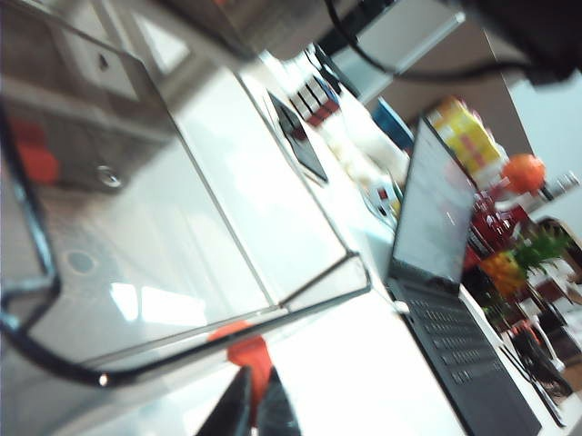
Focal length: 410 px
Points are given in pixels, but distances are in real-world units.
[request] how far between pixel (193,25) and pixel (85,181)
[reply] I'd say 0.097 meters.
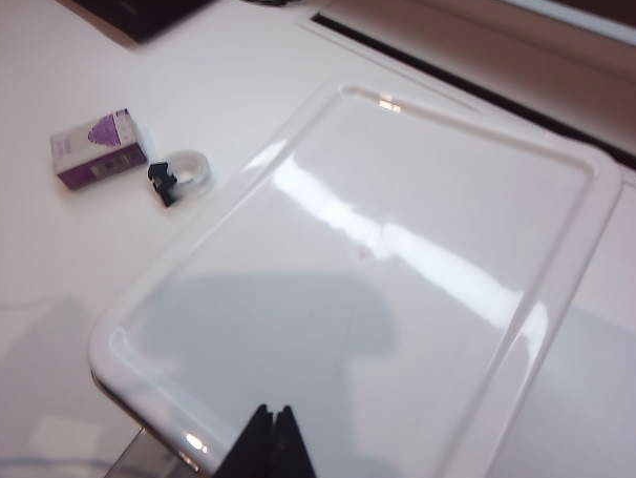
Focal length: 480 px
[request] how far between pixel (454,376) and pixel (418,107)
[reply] I'd say 0.117 meters.
